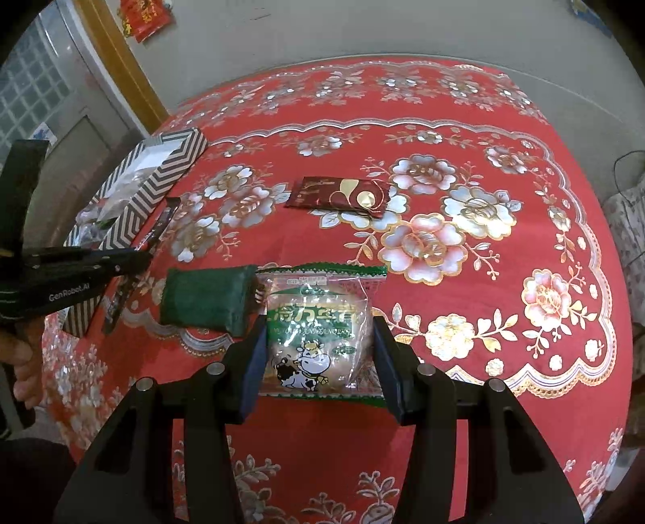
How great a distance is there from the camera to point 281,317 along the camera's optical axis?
4.19 inches

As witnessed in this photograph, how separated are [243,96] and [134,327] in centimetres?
44.9

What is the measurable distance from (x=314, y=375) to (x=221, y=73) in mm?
765

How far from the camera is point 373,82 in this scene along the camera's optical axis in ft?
1.016

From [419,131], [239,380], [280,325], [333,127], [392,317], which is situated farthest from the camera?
[333,127]

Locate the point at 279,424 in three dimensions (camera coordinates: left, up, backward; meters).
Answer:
(0.024, -0.096, -0.125)

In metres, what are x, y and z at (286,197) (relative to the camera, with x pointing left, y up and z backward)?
(0.030, 0.059, -0.213)

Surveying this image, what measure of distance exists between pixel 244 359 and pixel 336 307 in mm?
45

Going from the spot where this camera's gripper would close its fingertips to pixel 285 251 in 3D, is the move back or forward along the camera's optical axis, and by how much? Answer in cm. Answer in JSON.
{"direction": "forward", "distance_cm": 5.5}

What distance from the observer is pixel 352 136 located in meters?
0.238

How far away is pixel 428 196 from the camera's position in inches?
7.07

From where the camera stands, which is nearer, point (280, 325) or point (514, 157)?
point (280, 325)

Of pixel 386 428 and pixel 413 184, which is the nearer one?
pixel 386 428

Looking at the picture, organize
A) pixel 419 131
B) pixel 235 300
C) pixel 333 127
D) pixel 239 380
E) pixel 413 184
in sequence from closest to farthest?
pixel 239 380
pixel 235 300
pixel 413 184
pixel 419 131
pixel 333 127

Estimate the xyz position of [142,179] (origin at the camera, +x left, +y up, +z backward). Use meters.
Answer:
(0.248, 0.118, -0.265)

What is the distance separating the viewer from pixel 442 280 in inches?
5.74

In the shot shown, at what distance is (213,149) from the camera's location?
300 mm

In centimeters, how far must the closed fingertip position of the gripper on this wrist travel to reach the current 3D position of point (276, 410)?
5.8

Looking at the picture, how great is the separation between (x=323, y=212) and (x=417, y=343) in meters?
0.120

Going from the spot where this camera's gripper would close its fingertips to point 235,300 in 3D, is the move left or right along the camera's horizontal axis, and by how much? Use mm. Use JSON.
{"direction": "left", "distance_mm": 60}

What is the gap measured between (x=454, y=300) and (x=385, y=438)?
92 millimetres

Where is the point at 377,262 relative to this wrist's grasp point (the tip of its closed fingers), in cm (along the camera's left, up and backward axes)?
(-3.7, 3.8, -3.4)

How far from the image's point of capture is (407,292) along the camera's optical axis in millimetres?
148

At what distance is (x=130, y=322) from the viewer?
0.188 metres

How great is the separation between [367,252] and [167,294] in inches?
6.56

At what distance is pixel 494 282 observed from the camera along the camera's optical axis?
135 mm
